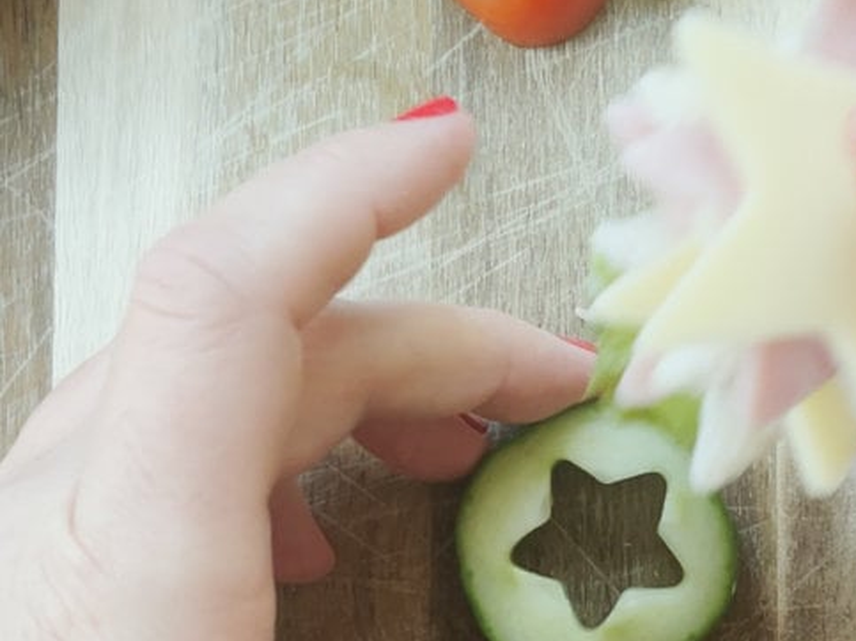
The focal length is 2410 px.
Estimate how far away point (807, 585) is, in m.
0.375
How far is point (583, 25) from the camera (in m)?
0.387
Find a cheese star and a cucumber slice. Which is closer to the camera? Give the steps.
Cheese star: at (809, 252), depth ≈ 28.1 cm
Cucumber slice: at (544, 601), depth ≈ 37.0 cm
Compare the depths: 28.1 < 37.0
Closer to the camera: cheese star
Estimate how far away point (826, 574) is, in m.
0.375
